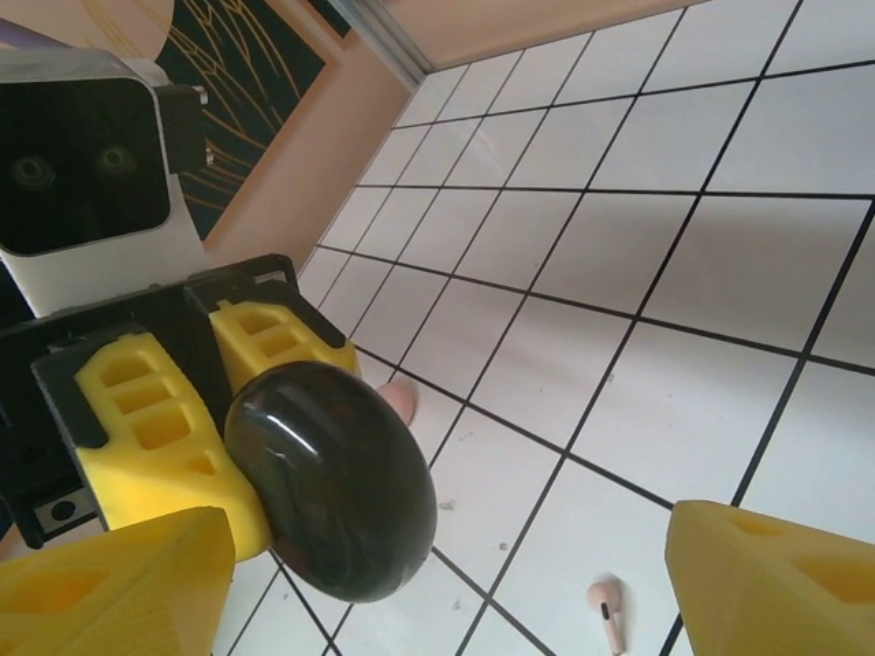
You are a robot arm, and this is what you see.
Query: How long does the case measure from end to end? Tell me briefly.
Result: The estimate for the length of the case is 1.8 in.
